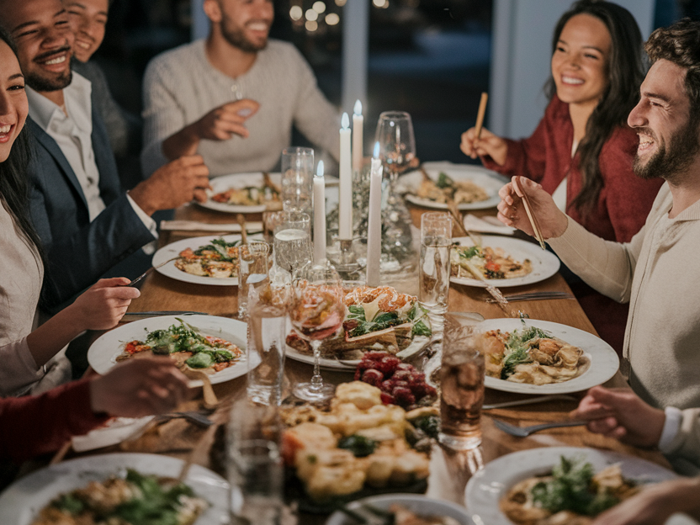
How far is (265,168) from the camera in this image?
12.0ft

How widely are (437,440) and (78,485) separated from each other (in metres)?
0.53

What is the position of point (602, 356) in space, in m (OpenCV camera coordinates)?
(0.48, 0.18, 1.63)

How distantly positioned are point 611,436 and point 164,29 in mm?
4516

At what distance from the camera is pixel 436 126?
20.2 ft

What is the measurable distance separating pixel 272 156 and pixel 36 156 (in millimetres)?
1513

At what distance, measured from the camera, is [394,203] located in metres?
2.55

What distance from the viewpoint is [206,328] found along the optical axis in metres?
1.77

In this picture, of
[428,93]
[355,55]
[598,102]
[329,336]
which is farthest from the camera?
[428,93]

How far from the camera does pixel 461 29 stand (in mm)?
5459

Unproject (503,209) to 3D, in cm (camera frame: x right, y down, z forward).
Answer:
(38, -13, 213)

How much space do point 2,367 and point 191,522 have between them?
2.46 feet

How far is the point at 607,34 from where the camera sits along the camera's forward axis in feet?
9.12

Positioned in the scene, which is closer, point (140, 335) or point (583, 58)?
point (140, 335)

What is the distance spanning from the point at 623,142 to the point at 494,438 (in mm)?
1491

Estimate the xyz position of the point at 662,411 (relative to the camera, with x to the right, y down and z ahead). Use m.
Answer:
(0.49, 0.23, 1.35)

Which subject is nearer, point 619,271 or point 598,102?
point 619,271

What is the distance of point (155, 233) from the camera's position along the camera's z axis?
7.87 ft

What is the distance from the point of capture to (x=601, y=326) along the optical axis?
2.30 meters

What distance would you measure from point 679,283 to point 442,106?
4.57 metres

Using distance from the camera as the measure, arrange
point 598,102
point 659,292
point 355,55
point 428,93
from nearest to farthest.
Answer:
point 659,292 → point 598,102 → point 355,55 → point 428,93

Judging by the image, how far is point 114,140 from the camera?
370cm
